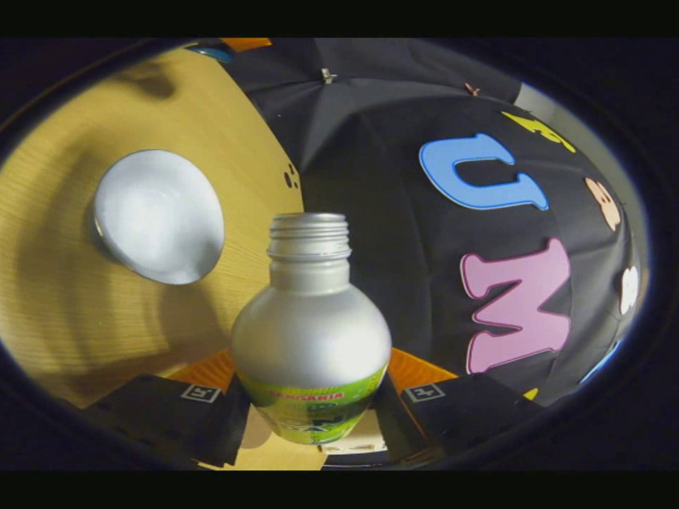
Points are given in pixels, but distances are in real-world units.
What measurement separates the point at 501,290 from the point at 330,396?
1.551 ft

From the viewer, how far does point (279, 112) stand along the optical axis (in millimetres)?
478

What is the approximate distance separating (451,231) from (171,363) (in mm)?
504

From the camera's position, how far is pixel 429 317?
16.68 inches

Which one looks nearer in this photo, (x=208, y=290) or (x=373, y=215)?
(x=208, y=290)

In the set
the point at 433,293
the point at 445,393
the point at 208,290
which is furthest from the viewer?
the point at 433,293

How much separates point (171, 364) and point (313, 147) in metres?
0.59

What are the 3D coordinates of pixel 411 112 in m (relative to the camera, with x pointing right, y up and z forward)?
(0.199, 0.410, 0.441)

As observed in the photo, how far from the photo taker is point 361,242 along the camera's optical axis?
0.50 m

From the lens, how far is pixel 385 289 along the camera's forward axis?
18.20 inches

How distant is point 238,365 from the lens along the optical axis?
7.6cm

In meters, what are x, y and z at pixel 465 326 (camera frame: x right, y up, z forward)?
(0.269, -0.166, 0.397)

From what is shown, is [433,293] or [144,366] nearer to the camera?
[144,366]

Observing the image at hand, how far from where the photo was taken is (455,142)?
435 mm

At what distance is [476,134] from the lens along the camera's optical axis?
419mm

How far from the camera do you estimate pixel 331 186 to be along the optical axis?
0.54 metres

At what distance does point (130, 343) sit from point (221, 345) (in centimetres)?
8.9
